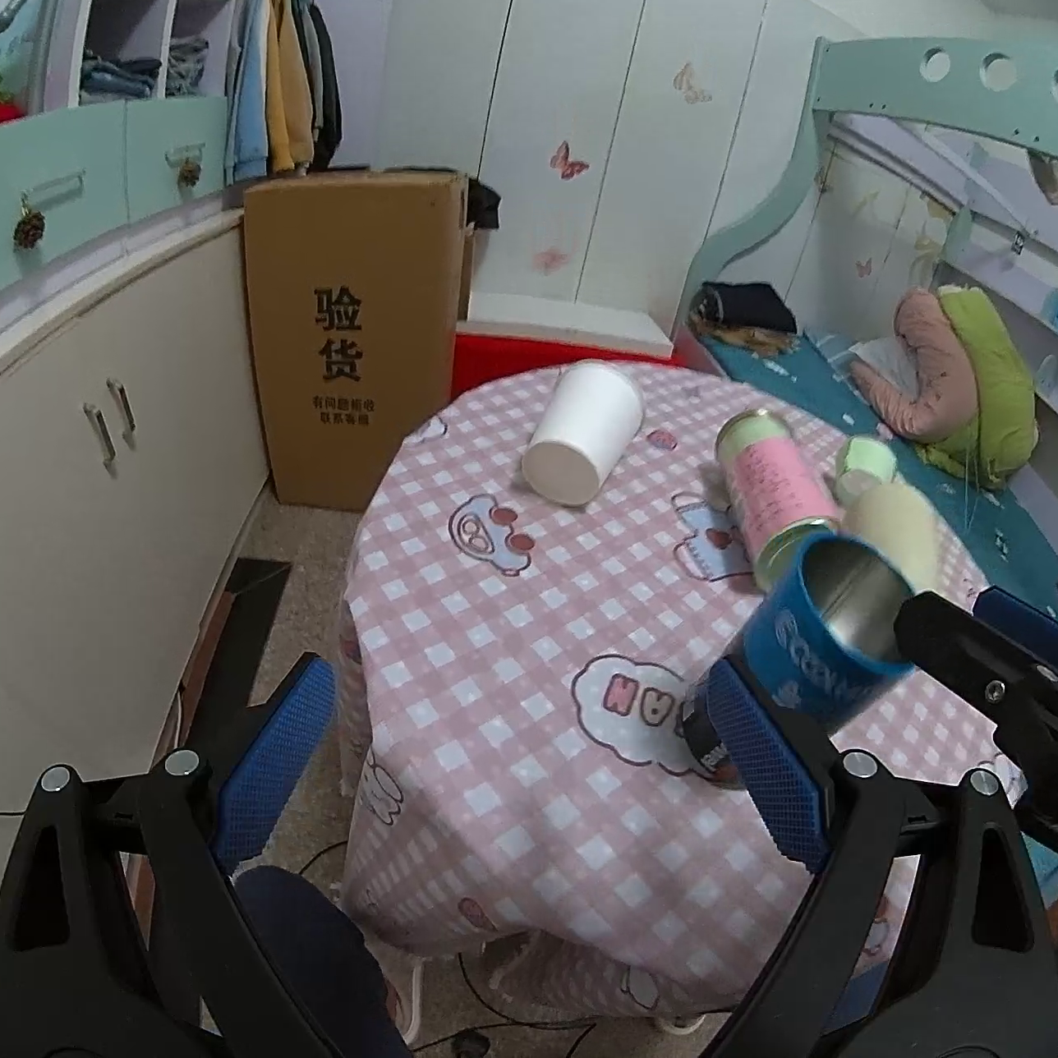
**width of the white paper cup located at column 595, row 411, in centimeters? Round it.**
About 6 centimeters.

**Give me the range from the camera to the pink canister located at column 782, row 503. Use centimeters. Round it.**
About 28 centimeters.

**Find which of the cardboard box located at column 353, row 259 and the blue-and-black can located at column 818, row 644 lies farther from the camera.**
The cardboard box.

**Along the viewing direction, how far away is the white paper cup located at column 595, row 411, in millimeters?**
About 323 millimeters.

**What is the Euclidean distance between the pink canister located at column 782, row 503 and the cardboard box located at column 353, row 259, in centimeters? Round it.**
About 90 centimeters.

